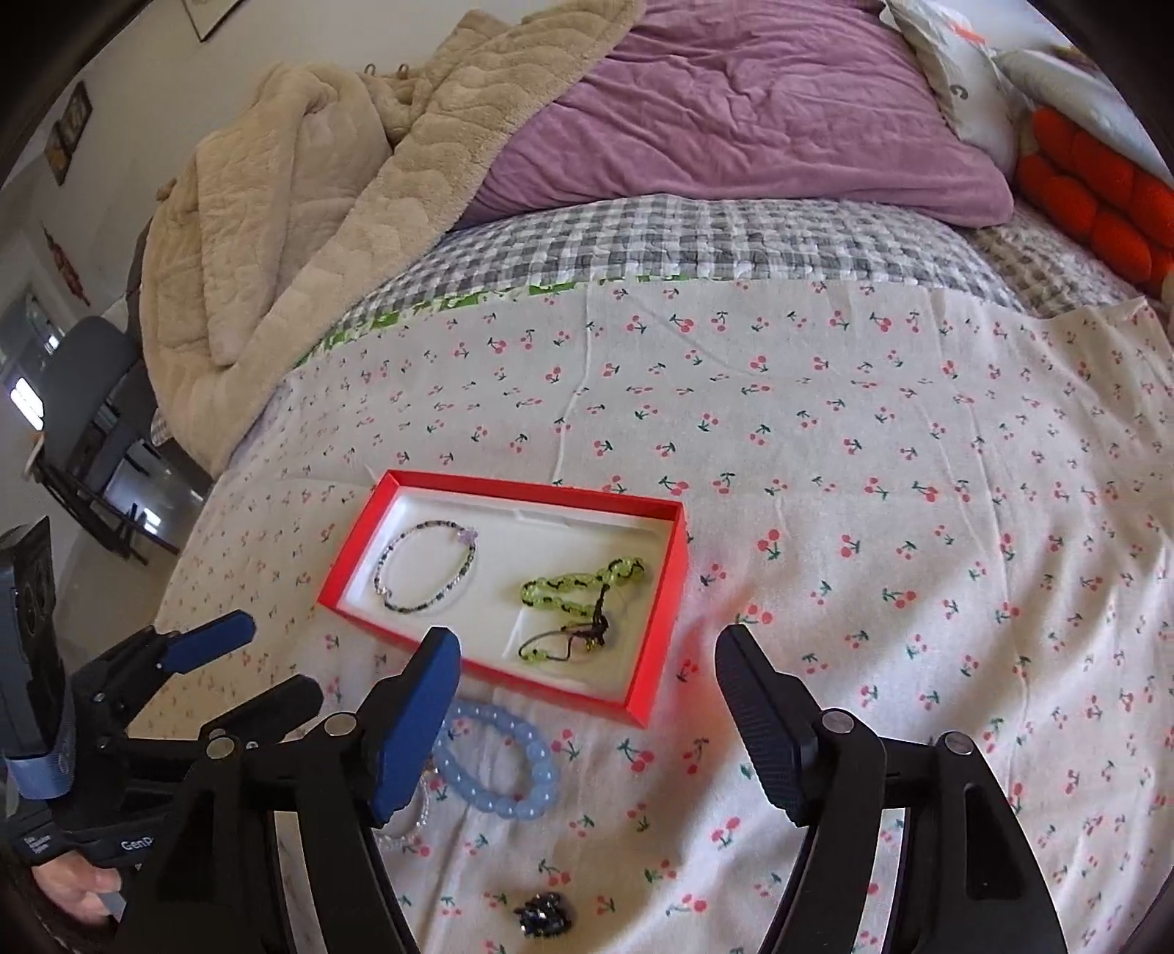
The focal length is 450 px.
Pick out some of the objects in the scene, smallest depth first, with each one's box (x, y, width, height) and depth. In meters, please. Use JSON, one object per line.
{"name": "red box", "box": [318, 471, 370, 256], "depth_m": 0.161}
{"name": "thin beaded bracelet", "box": [373, 770, 57, 82], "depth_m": 0.183}
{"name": "blue bead bracelet", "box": [433, 700, 125, 120], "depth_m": 0.186}

